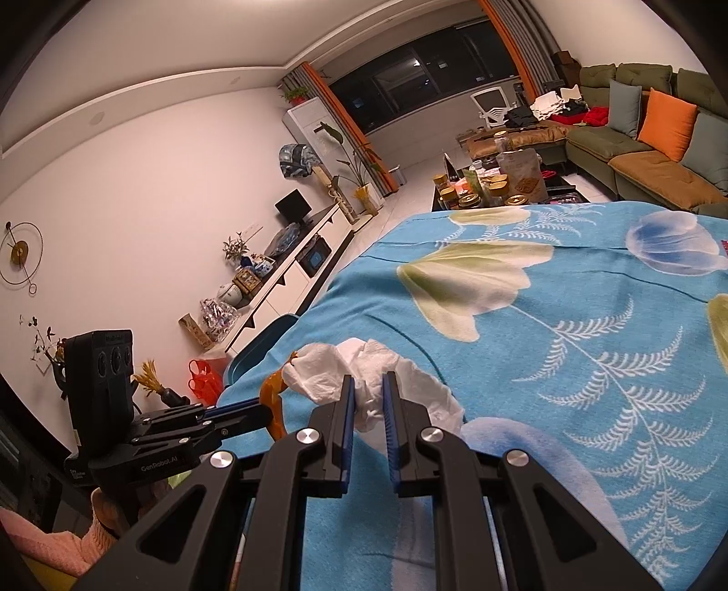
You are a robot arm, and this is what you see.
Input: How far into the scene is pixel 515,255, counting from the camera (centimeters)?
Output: Pixel 515,255 sits about 24.2 cm away.
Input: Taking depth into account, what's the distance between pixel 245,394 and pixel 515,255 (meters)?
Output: Close to 0.334 m.
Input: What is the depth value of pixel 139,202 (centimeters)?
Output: I'd say 142.2 cm.
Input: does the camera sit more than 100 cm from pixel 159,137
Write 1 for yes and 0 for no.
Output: 1
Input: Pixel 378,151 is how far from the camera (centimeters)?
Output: It's roughly 419.6 cm from the lens.
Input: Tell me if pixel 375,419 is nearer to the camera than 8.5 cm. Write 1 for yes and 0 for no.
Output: 0
